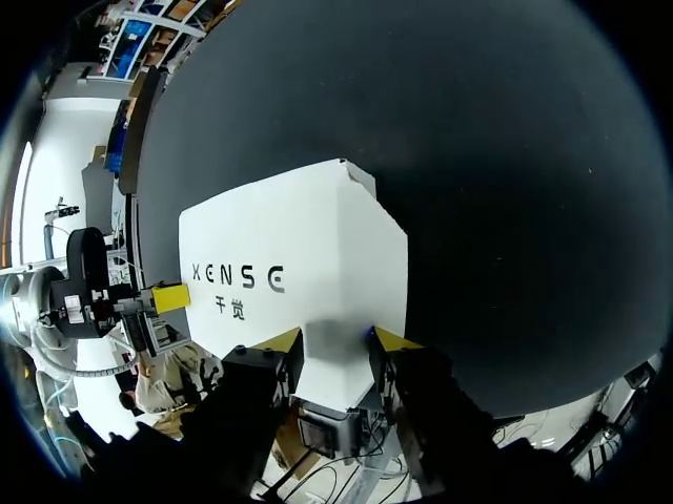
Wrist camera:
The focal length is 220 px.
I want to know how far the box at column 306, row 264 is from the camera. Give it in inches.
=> Around 4.4 in.
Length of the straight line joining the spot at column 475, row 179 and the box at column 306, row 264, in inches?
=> Around 4.1 in.
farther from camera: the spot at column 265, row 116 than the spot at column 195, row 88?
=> No.
